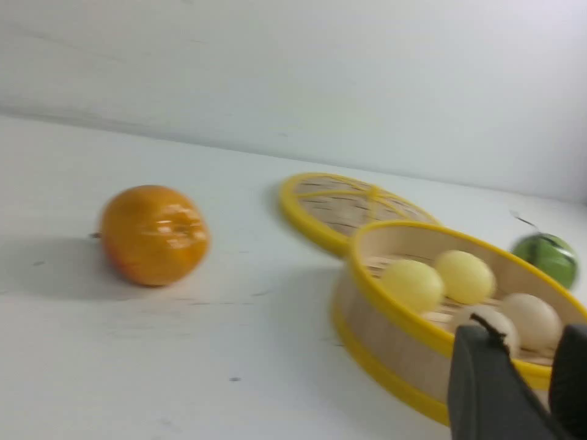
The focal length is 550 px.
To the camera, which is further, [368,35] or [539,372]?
[368,35]

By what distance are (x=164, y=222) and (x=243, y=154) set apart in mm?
394

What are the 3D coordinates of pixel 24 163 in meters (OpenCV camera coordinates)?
(-0.276, -0.058, 0.580)

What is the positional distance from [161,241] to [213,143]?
15.98 inches

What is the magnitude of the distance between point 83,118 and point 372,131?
428 mm

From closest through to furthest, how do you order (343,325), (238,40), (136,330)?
(136,330) → (343,325) → (238,40)

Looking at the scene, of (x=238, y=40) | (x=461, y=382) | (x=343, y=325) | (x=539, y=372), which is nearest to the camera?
(x=461, y=382)

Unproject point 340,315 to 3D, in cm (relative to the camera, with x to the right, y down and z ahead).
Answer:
(3.9, 8.0, 46.0)

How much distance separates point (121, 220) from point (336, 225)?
0.266 meters

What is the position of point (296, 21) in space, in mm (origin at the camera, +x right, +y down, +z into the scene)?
(4, -270, 756)

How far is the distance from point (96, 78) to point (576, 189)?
36.89 inches

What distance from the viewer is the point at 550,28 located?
908 millimetres

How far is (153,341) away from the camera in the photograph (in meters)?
0.392

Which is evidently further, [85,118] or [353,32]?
[353,32]

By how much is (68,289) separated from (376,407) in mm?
243

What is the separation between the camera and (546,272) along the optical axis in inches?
23.38

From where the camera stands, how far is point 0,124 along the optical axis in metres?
0.648

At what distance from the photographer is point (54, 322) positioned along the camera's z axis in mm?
383

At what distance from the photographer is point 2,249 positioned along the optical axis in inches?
17.29

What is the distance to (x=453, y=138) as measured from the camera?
3.108 ft

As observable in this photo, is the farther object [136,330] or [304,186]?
[304,186]

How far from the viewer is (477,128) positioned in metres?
0.956

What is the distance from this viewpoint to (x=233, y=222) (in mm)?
594
